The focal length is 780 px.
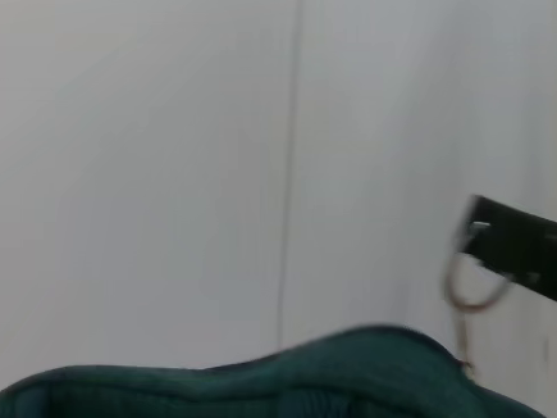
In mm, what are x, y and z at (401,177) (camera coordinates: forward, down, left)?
(893, -36, -141)

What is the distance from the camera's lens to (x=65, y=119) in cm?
51.6

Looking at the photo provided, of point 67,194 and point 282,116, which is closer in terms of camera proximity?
point 67,194

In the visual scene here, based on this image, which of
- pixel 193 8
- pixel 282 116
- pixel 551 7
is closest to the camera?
pixel 193 8

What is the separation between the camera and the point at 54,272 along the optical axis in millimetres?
510

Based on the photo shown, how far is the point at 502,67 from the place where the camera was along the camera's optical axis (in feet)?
3.781

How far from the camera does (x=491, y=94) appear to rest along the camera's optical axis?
3.650 ft

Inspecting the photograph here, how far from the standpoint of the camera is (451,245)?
99.8 cm

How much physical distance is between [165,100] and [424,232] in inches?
17.77

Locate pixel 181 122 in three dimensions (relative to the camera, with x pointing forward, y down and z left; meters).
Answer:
(0.604, -0.067, 0.075)

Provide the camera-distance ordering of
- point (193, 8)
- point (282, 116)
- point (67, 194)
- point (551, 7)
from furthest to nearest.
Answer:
1. point (551, 7)
2. point (282, 116)
3. point (193, 8)
4. point (67, 194)

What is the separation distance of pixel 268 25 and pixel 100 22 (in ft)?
0.637

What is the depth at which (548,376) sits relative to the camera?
1.303 m

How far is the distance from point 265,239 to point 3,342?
26.5 cm

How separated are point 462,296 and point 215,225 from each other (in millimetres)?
499

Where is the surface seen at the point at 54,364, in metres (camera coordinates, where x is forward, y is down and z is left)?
(0.511, 0.100, 0.144)

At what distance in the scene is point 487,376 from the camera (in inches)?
42.78

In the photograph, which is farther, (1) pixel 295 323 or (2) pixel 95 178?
(1) pixel 295 323

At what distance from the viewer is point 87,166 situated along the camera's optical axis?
0.531 metres

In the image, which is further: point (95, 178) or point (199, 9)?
point (199, 9)

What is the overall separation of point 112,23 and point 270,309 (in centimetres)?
28.6

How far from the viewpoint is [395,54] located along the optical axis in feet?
2.898

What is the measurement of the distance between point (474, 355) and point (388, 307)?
0.252 meters
